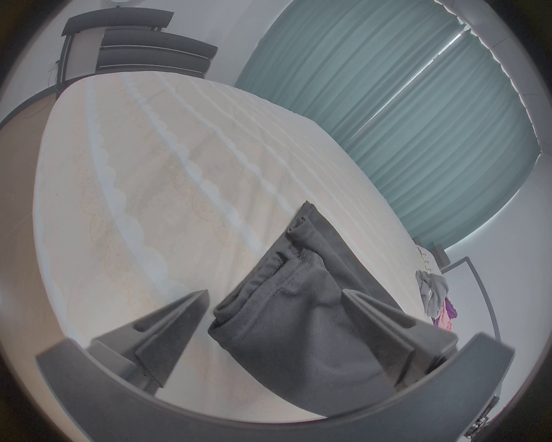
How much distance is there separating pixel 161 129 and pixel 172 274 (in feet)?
0.558

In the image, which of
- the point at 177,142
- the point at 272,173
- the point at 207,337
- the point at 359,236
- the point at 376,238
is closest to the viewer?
the point at 207,337

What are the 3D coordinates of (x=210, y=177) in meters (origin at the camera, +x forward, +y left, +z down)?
(0.146, 0.068, -0.046)

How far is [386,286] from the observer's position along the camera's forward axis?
238mm

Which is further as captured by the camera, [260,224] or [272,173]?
[272,173]

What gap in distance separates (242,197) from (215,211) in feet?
0.124

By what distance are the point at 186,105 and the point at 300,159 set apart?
0.786 feet

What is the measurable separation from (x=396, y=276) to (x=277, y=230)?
0.362m

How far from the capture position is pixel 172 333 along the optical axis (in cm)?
5.0

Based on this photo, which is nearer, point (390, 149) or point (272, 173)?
point (272, 173)

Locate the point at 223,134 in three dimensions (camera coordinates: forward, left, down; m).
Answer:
(0.197, 0.078, -0.130)

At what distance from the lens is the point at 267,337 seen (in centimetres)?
8.6

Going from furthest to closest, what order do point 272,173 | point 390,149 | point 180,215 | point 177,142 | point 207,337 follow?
point 390,149, point 272,173, point 177,142, point 180,215, point 207,337

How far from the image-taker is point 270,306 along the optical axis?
10.1 centimetres

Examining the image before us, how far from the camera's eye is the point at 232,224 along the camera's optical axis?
133mm

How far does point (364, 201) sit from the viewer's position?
470 millimetres

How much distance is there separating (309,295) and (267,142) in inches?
10.34

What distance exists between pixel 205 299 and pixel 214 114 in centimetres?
27.6

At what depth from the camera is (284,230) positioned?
167 mm

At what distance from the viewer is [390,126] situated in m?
1.014

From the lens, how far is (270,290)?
0.106m

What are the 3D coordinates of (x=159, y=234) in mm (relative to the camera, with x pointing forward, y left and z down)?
(91, 84, 10)
